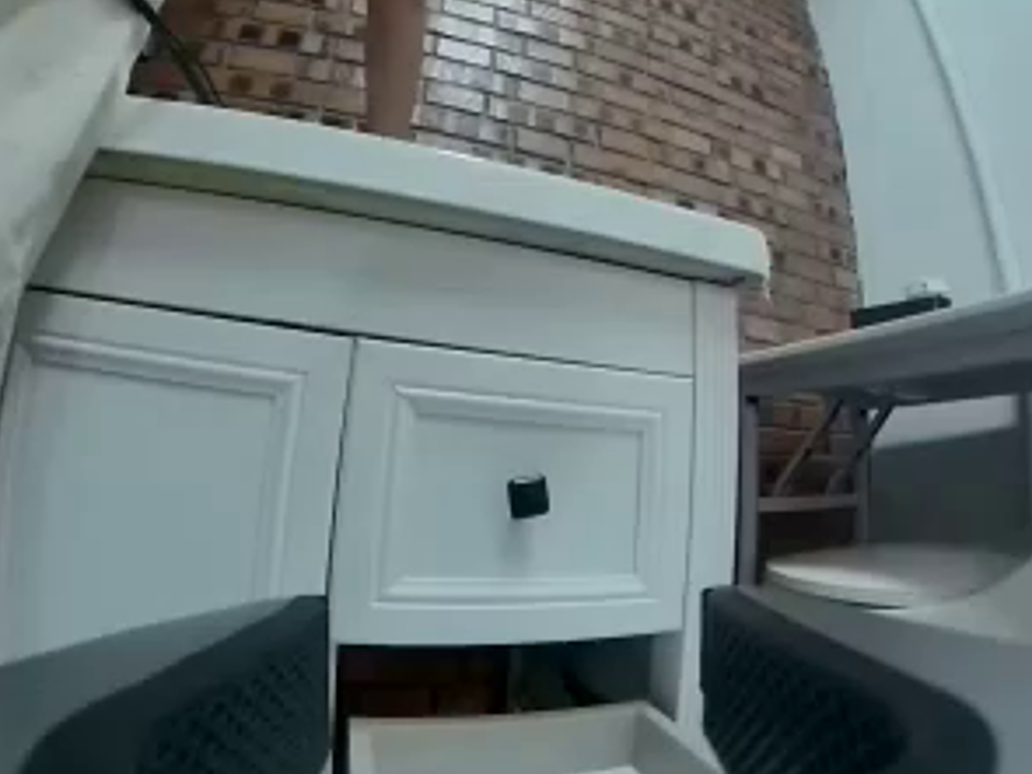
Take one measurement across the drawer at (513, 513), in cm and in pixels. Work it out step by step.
Actual span ≈ 21.9 cm
Opposite edges: (502, 640), (528, 361)
Span in pixels = √((528 - 502)² + (640 - 361)²) = 280 px
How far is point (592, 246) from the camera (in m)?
0.44
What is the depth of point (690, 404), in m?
0.45
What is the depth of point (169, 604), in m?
0.31
